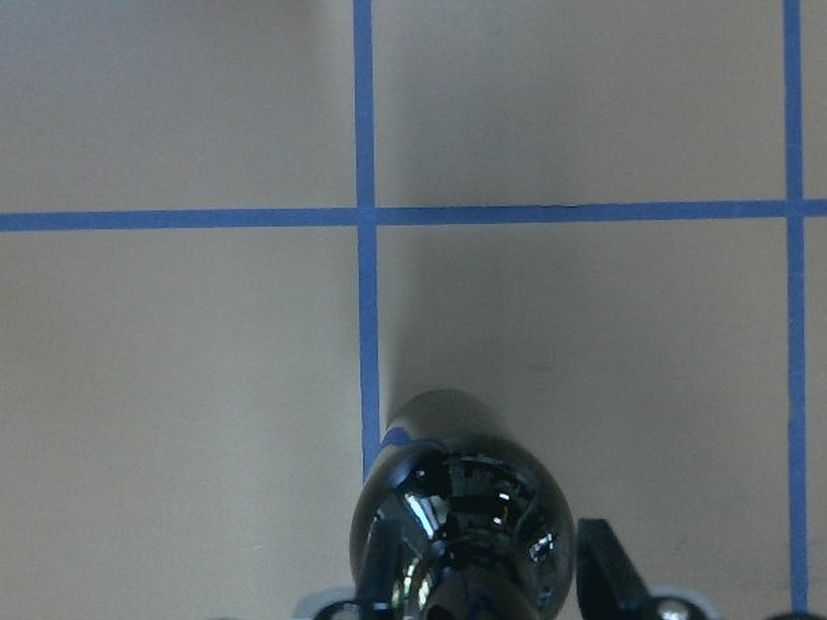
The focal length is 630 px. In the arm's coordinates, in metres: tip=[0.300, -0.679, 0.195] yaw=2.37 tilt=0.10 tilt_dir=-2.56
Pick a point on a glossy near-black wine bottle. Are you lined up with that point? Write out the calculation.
Glossy near-black wine bottle: pixel (456, 514)
Spot straight below the gripper: (489, 556)
Error right in the picture ≈ -0.007 m
Error up in the picture ≈ 0.006 m
Picture right, in the arm's axes = (cos(yaw), sin(yaw)) = (cos(2.37), sin(2.37)) = (-0.717, 0.697)
Picture up, in the arm's axes = (-sin(yaw), cos(yaw)) = (-0.697, -0.717)
Move = error right × picture right + error up × picture up = -0.007 × (-0.717, 0.697) + 0.006 × (-0.697, -0.717) = (0.001, -0.009) m
Goal = tip + move = (0.300, -0.679) + (0.001, -0.009) = (0.301, -0.688) m
Length of the move = √(0.001² + (-0.009)²) = 0.009 m
Lined up (within 0.02 m)? 0.009 < 0.02, so yes
